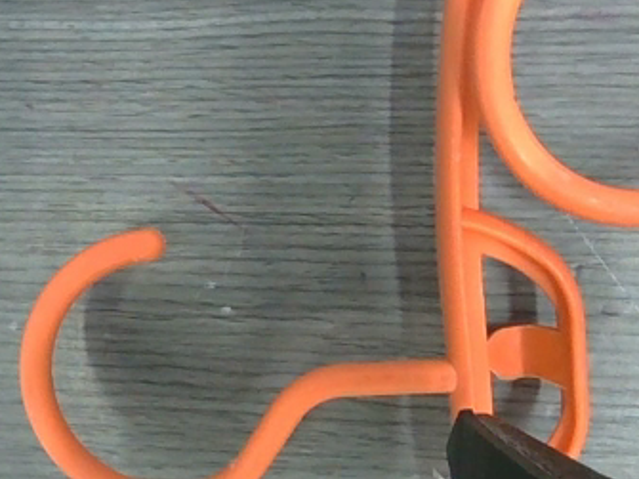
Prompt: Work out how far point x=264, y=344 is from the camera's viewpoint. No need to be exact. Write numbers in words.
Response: eighteen centimetres

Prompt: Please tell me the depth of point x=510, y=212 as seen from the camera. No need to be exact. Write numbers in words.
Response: eighteen centimetres

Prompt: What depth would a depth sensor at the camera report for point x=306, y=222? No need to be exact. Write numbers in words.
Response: eighteen centimetres

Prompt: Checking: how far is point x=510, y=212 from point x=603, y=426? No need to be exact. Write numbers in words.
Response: five centimetres

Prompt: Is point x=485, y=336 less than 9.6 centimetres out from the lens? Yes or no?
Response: no

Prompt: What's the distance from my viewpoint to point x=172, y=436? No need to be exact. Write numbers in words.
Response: nineteen centimetres

